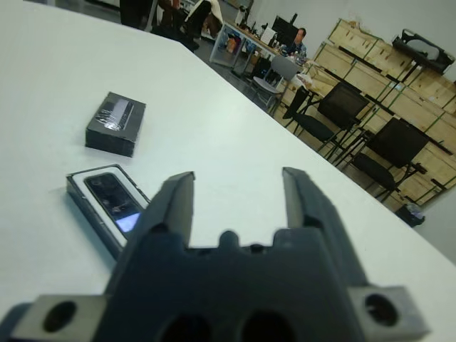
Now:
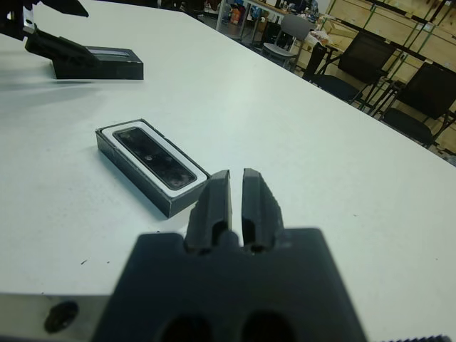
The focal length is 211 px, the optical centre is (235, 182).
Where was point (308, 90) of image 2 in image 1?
[284, 138]
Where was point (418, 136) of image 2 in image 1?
[382, 181]
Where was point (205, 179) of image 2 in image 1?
hidden
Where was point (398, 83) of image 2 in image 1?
[368, 132]
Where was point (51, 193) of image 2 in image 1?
[11, 239]
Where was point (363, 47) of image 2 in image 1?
[341, 95]
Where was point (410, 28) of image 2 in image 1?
[383, 85]
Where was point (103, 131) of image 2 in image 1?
[74, 177]
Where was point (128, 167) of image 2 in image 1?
[93, 218]
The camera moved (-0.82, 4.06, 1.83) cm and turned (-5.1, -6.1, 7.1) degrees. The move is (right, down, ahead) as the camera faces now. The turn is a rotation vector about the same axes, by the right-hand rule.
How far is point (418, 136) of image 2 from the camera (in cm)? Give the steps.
Match in image 1: (382, 181)
Lens distortion: small
Corrected for the turn = (382, 181) rotated by (5.1, 6.1, -7.1) degrees = (417, 140)
Parallax in y = 140 − 136 = 4 px, too small to triangulate
Depth ≈ 179.2 cm
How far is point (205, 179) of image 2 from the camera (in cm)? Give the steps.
Match in image 1: hidden, so can't triangulate
Depth ≈ 18.9 cm
